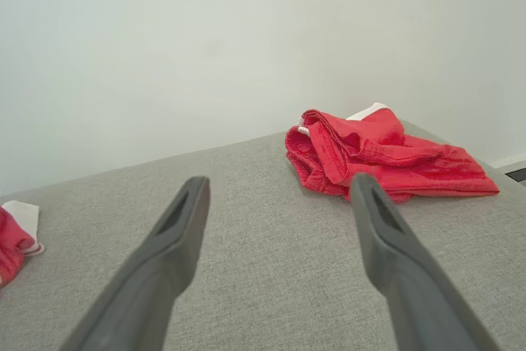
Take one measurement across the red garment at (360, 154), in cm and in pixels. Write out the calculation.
Real span ≈ 16.6 cm
Opposite edges: (289, 160), (459, 147)
Span in the image = √((459 - 289)² + (160 - 147)²) = 170 px
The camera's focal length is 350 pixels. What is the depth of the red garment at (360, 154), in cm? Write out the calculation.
Depth = focal length · real span / span in the image = 350 · 16.6 / 170 = 34.2 cm
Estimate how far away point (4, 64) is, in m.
0.509
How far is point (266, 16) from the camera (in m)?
0.578
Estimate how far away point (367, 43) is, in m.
0.639
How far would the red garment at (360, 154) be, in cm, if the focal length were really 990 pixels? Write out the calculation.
Depth = focal length · real span / span in the image = 990 · 16.6 / 170 = 96.7 cm
